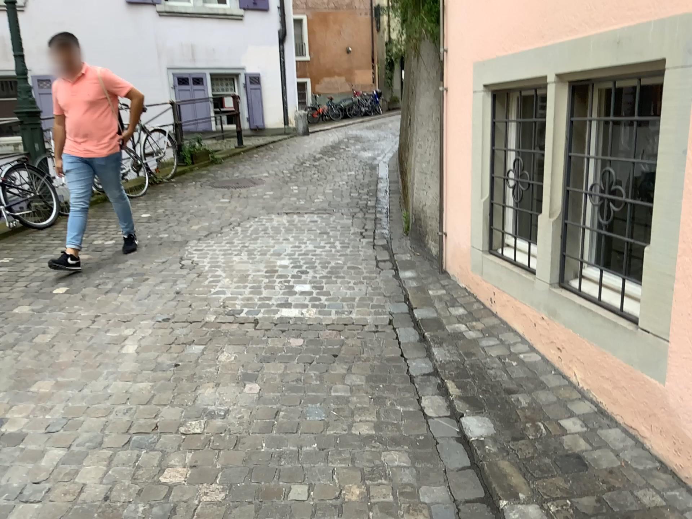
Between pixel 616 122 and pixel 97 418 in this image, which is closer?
pixel 616 122

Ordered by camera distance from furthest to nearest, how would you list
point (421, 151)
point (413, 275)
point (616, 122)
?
point (421, 151), point (413, 275), point (616, 122)

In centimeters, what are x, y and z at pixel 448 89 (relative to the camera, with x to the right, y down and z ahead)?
(64, -101, 341)

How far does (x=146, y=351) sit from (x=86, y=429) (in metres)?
0.66

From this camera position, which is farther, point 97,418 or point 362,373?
point 362,373

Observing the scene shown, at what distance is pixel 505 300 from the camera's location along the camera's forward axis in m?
3.03

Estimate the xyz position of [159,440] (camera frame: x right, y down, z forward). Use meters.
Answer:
(-0.71, 0.71, 2.27)

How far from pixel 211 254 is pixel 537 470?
3.05 meters

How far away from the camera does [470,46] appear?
308 centimetres

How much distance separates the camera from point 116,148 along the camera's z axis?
4.36 meters

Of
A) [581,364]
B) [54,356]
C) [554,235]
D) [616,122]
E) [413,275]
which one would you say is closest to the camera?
[616,122]

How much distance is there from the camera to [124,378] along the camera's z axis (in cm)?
271

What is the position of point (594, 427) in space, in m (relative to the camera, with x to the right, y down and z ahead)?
(0.96, 0.63, 2.16)

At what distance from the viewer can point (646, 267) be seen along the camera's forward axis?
77.6 inches

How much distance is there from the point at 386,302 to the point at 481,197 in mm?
818

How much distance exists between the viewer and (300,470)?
2086mm

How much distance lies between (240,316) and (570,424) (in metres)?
1.87

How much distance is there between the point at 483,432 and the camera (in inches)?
85.4

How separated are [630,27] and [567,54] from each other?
34 centimetres

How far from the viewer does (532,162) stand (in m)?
2.88

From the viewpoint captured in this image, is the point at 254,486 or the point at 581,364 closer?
the point at 254,486

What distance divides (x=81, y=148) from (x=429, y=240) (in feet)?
8.57

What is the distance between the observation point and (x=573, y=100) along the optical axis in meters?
2.49
